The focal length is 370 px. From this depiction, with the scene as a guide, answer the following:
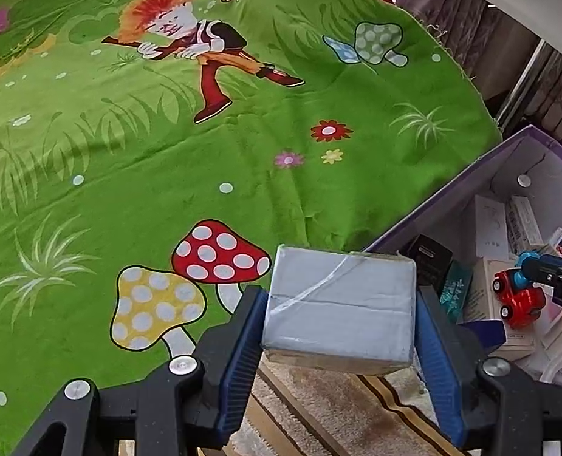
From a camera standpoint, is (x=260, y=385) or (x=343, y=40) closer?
(x=260, y=385)

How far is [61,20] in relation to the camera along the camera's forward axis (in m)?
0.375

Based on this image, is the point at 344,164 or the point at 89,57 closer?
the point at 344,164

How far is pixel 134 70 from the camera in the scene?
347mm

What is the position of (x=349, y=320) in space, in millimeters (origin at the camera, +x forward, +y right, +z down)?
(105, 19, 27)

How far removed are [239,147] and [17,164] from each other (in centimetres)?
20.4

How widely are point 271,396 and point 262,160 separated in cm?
18.7

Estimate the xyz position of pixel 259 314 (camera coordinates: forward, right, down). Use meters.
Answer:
(0.107, -0.007, 0.025)

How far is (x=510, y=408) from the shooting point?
0.196ft

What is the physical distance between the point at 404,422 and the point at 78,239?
0.231 metres

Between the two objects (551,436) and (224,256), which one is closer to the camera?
(551,436)

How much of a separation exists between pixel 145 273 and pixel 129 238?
0.097 ft

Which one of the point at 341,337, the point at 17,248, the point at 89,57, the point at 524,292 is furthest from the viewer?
the point at 89,57

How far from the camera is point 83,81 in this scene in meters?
0.336

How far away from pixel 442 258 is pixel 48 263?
0.329m

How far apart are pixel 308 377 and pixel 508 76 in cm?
131.6

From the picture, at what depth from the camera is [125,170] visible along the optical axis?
0.275 m

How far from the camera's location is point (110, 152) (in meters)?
0.284

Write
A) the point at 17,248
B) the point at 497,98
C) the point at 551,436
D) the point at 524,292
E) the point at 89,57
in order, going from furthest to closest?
the point at 497,98 → the point at 89,57 → the point at 524,292 → the point at 17,248 → the point at 551,436

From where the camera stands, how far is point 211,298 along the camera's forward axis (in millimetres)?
228

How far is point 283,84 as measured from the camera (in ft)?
1.115

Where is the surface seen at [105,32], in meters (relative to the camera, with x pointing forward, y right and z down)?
(0.377, -0.224, -0.228)

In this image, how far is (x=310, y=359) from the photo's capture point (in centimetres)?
10.7
